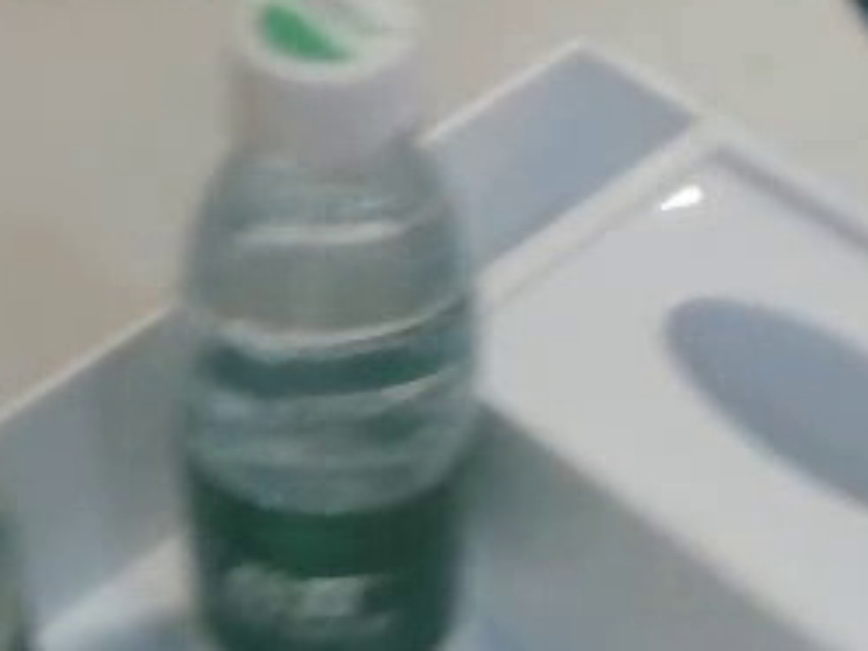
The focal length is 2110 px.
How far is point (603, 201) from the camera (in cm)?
49.2
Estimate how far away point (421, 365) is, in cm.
39.0
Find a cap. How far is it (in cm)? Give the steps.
Location: (323, 40)
Edge pixels: (232, 66), (418, 66)
Size in pixels = 418 - 232 = 186 px
True size ≈ 3.1 cm
Distance from the camera = focal length · true size / size in pixels = 2110 · 3.1 / 186 = 35.2 cm
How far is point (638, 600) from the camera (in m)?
0.451
